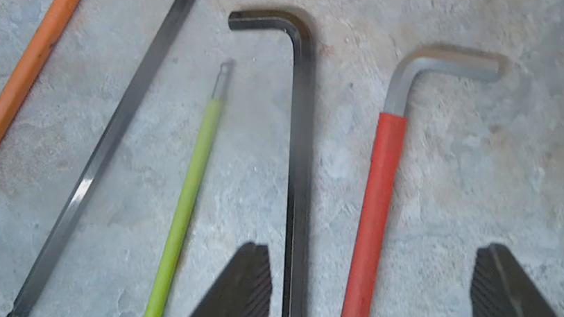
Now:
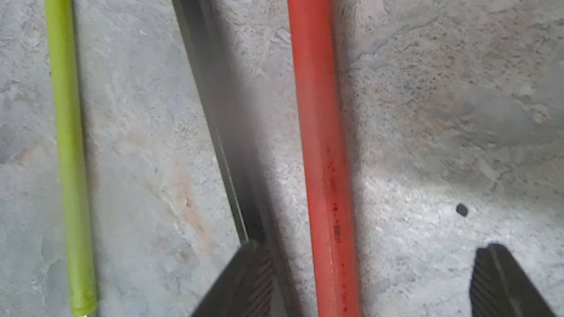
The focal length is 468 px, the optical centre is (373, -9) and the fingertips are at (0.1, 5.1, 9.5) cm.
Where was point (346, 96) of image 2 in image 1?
[379, 265]
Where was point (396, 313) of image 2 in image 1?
out of view
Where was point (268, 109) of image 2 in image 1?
[324, 254]
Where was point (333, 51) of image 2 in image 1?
[381, 233]
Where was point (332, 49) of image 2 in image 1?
[381, 231]
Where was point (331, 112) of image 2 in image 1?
[370, 273]
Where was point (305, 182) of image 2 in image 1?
[339, 316]
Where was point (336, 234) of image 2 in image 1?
out of view
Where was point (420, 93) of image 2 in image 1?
[427, 279]
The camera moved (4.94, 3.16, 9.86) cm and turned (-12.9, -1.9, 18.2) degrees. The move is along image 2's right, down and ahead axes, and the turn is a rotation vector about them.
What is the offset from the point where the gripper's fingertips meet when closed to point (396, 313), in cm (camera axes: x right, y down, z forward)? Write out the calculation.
In image 1: out of view, so can't triangulate
Depth ≈ 15.0 cm
Right of the camera ≈ 0.8 cm
Down from the camera ≈ 9.6 cm
Offset = (right, down, depth) - fingertips = (0.8, 9.6, 15.0) - (0.1, 5.1, 9.5) = (0.7, 4.5, 5.5) cm
Between the fingers? no
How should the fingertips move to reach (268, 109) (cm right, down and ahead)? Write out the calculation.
In image 1: (324, 254)
Lens distortion: small
With the camera's turn undone = (324, 254) rotated by (12.9, 1.9, -18.2) degrees = (404, 130)
Shift in x = 404 - 268 = 136 px
Pixels from centre = 404 - 373 = 31 px
Depth = (focal length · move right - pixels from centre · move ahead) / shift = (468 · 4.94 - 31 · 9.86) / 136 = (2311.92 - 305.66) / 136 = 2006.26 / 136 = 14.8 cm
Right of the camera ≈ -3.3 cm
Down from the camera ≈ 3.4 cm
Offset = (right, down, depth) - fingertips = (-3.3, 3.4, 14.8) - (0.1, 5.1, 9.5) = (-3.4, -1.7, 5.3) cm
Between the fingers? no
